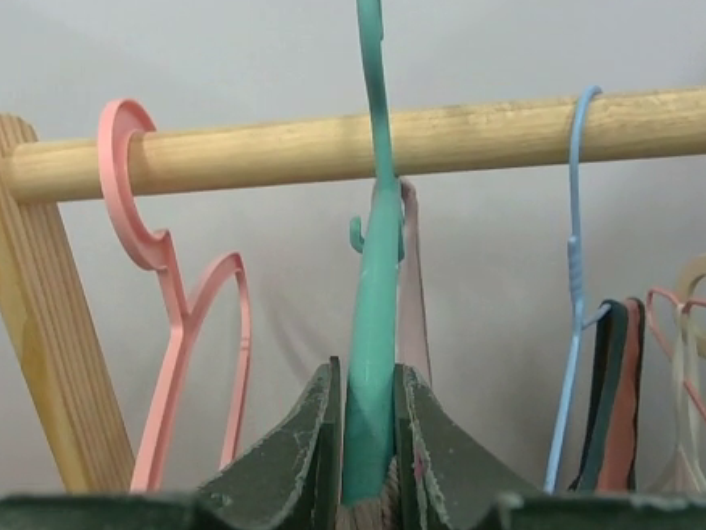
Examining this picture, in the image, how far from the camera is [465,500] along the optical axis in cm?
7.3

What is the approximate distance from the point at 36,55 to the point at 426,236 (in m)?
0.351

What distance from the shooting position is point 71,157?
0.283m

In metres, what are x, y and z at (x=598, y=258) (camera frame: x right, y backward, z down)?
(0.219, -0.552, -0.006)

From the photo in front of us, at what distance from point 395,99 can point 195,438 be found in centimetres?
39.3

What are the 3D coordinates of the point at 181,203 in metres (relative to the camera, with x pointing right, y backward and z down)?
(-0.150, -0.562, -0.053)

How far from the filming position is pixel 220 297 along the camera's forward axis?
0.590 m

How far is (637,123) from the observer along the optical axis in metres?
0.248

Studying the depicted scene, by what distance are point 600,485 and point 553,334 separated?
0.241 m

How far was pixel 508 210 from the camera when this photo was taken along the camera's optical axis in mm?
543

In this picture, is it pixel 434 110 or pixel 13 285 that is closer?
pixel 434 110

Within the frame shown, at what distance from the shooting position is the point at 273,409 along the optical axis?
24.77 inches

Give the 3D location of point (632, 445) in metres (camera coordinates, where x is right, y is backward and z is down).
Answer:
(0.182, -0.396, 0.117)

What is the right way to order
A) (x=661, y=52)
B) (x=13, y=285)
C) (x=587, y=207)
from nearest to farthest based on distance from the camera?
1. (x=13, y=285)
2. (x=661, y=52)
3. (x=587, y=207)

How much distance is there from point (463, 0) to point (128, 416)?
50.0 centimetres

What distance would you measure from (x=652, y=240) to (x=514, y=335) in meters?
0.147

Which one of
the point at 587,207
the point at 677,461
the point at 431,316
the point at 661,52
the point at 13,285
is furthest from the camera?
the point at 431,316

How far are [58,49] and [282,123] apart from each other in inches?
13.27

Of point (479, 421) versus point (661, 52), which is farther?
point (479, 421)

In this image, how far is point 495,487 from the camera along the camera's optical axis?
0.078 meters

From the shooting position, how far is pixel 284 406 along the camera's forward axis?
0.627 metres

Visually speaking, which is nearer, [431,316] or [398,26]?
[398,26]

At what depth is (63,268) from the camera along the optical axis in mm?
328
